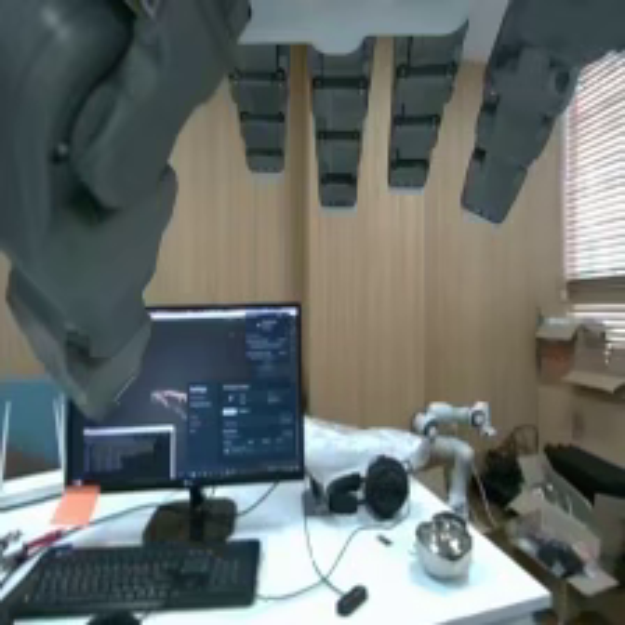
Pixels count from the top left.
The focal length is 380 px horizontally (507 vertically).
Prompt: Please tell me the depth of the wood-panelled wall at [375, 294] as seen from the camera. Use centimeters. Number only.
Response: 260

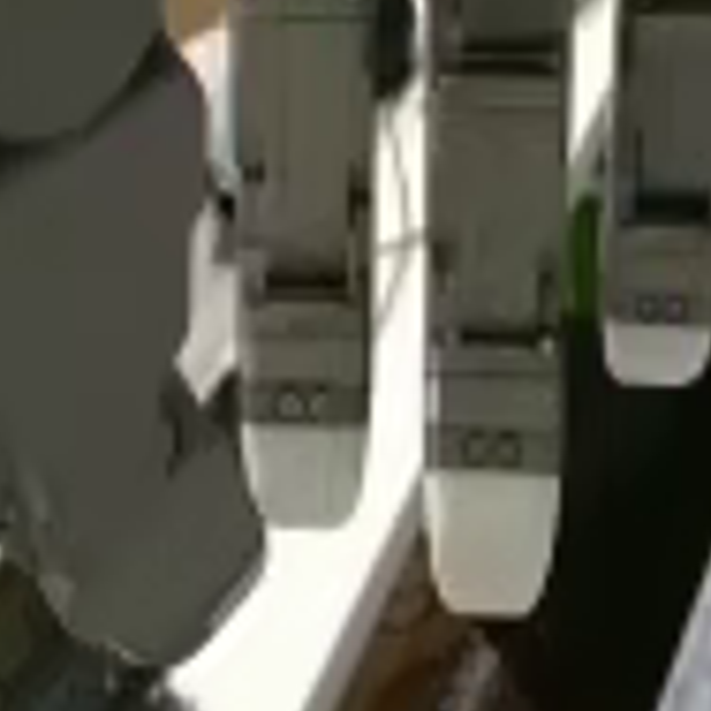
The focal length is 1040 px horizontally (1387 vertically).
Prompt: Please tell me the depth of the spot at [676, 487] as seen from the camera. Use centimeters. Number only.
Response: 93

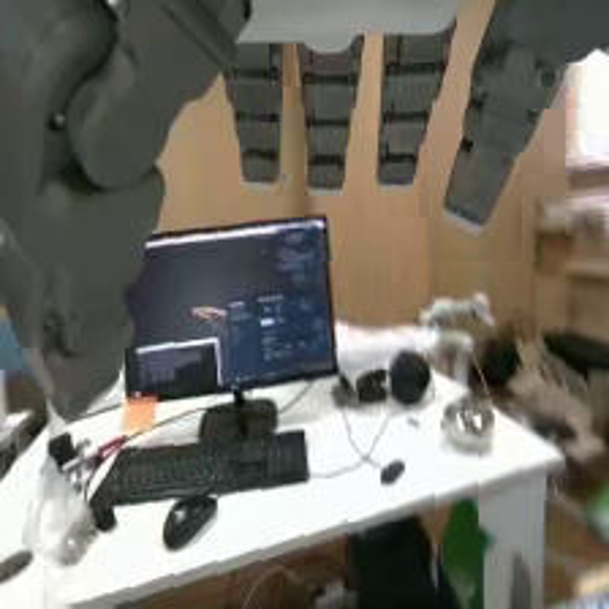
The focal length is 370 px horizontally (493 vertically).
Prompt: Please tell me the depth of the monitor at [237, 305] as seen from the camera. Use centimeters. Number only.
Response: 98

